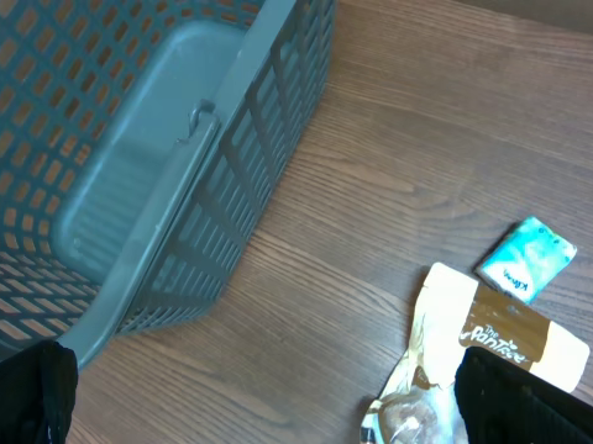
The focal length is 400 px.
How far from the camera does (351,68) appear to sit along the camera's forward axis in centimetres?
51.3

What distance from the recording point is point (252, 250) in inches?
18.05

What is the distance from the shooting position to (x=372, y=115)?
491 mm

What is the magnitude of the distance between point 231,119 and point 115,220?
0.325 meters

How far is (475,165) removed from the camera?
461 millimetres

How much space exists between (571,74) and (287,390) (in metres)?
0.473

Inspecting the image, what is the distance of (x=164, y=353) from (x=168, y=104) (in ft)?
0.999

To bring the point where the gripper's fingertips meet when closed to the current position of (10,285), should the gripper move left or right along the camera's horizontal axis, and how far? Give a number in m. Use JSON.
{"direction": "left", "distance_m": 0.217}

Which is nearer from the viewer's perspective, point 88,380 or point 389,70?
point 88,380

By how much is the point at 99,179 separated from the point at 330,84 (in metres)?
0.311

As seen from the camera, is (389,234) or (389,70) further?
(389,70)

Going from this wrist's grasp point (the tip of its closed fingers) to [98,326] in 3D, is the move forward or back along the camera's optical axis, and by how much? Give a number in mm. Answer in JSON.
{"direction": "forward", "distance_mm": 74}

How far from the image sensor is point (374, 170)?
47.1cm

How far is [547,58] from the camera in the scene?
48.9cm

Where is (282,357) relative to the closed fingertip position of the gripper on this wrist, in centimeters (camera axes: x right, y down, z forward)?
(-0.6, 10.9, 32.9)

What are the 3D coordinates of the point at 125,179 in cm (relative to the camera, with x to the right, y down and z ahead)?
(-21.0, -5.2, 47.6)

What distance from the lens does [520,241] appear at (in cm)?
40.4

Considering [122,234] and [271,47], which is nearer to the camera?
[271,47]

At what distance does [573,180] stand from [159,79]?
49.3 cm

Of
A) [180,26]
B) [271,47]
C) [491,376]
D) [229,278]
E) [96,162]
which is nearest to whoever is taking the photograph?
[491,376]

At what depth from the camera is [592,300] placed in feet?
1.347

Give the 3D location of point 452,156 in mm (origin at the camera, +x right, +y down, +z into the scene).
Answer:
(174, -74, 467)

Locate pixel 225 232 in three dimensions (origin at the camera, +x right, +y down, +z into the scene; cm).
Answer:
(-5.9, 0.9, 32.6)

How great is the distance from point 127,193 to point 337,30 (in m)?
0.342

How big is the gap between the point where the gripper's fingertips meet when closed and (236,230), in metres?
0.266

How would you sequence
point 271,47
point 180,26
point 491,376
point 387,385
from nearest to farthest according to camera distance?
1. point 491,376
2. point 271,47
3. point 387,385
4. point 180,26

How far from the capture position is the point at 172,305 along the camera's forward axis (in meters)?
0.295
